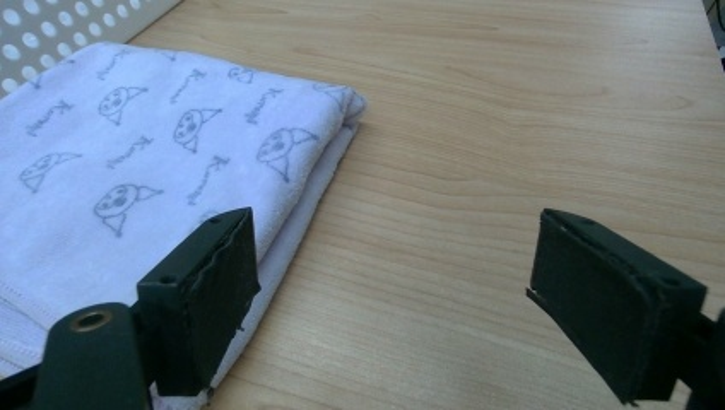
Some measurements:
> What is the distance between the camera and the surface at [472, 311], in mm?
Around 148 millimeters.
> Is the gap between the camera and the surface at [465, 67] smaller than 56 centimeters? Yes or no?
yes
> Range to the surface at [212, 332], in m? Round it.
Estimated at 0.07 meters.
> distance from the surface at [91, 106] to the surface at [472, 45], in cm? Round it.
Around 25 centimeters.
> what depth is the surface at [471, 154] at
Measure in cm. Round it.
20 centimeters, roughly.
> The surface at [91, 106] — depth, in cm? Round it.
Maybe 21 centimeters.
